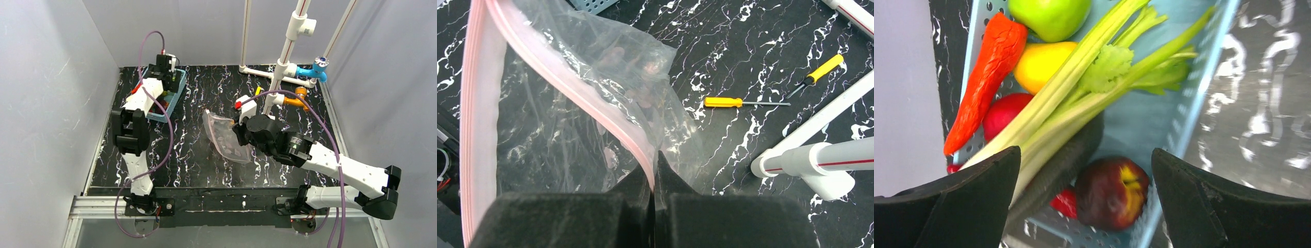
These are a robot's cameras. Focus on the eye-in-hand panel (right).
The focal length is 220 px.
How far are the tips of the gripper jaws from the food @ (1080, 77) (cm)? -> Something like 7.0 cm.
